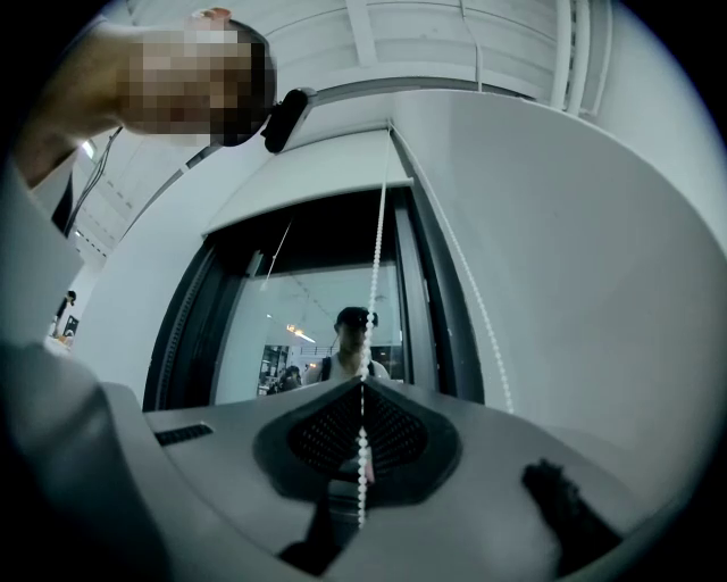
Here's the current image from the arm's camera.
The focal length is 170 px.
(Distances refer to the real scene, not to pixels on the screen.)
(1) How far is the spot at pixel (326, 158) away from the spot at pixel (435, 219)? Round it. Answer in a sentence.
Solution: The spot at pixel (326, 158) and the spot at pixel (435, 219) sit about 59 centimetres from each other.
(2) Guess how far the spot at pixel (318, 136) is from the lens. Round it. Answer in a sentence.
Solution: From the viewpoint of this photo, the spot at pixel (318, 136) is 79 centimetres away.
(3) How do the spot at pixel (222, 397) and the spot at pixel (326, 158) compare, which is closer to the camera? Answer in a sentence.
Solution: Of the spot at pixel (222, 397) and the spot at pixel (326, 158), the lower depth value goes to the spot at pixel (222, 397).
(4) Is the spot at pixel (247, 159) or the spot at pixel (476, 379) the nearer one? Answer in a sentence.
Solution: The spot at pixel (247, 159) and the spot at pixel (476, 379) differ in depth, and the closer of them is the spot at pixel (476, 379).
(5) Estimate how far from the lens the spot at pixel (339, 133) is. Round it. Answer in a sentence.
Solution: The estimated depth of the spot at pixel (339, 133) from the camera is 77 centimetres.
(6) What is the direct line distance between the spot at pixel (318, 136) and the spot at pixel (247, 159)? Round it. Answer in a sentence.
Solution: The spot at pixel (247, 159) lies at a distance from the spot at pixel (318, 136) of about 43 centimetres.
(7) Distance of the spot at pixel (435, 219) from the lens? Round it. Answer in a sentence.
Solution: As far as I can tell, the spot at pixel (435, 219) is 31 centimetres from the camera.
